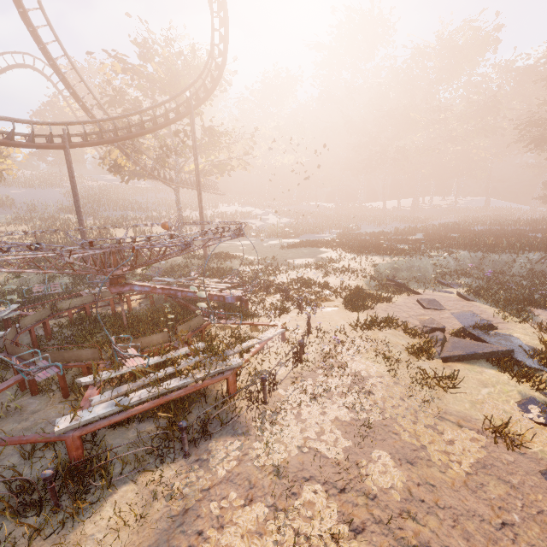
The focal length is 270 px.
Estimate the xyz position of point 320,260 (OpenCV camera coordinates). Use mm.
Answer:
(3696, -1051, 21703)

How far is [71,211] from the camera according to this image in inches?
1598

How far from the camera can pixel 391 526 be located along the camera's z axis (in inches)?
154

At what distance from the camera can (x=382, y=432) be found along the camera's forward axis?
5.55 m

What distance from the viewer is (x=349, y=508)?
13.7 feet

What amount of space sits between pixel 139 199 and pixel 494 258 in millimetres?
60561

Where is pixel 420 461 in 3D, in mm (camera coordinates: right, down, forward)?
(2691, 3424, 4992)

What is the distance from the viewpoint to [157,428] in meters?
5.81

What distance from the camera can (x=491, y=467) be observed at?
5059mm

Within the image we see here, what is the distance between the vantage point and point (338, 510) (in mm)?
4137

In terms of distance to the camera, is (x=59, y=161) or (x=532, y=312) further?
(x=59, y=161)

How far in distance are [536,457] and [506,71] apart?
8368cm

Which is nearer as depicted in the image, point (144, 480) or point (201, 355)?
point (144, 480)

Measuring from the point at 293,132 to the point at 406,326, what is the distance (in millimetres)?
55444

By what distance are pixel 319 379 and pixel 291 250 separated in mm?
19253

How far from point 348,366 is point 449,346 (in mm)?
3757

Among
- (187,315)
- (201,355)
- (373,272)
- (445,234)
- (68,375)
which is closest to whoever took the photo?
(201,355)

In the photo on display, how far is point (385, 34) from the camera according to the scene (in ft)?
183

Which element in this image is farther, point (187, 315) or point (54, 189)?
point (54, 189)

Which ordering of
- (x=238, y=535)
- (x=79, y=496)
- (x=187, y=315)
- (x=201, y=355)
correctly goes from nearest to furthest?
(x=238, y=535) < (x=79, y=496) < (x=201, y=355) < (x=187, y=315)

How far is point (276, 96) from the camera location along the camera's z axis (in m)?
55.5

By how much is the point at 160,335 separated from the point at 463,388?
851 centimetres

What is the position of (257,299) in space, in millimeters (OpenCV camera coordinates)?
(-799, 1317, 13812)
